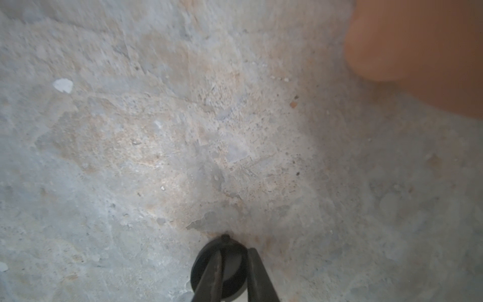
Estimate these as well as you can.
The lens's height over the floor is 0.09 metres.
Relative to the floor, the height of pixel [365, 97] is 0.00 metres.
